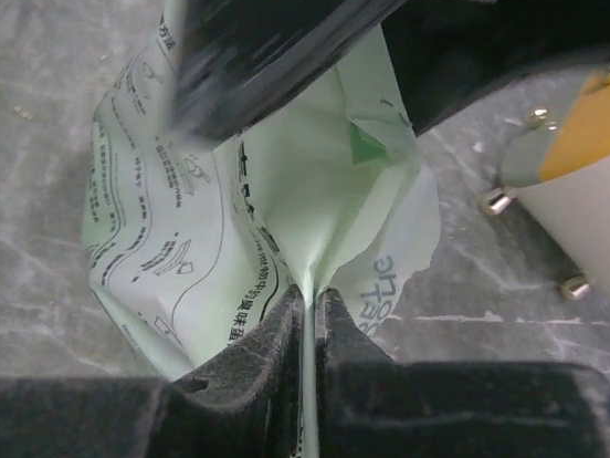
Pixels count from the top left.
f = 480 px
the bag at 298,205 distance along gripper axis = 22 mm
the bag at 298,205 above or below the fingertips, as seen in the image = above
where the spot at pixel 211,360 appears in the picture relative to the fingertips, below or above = below
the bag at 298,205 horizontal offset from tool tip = left: 5 mm
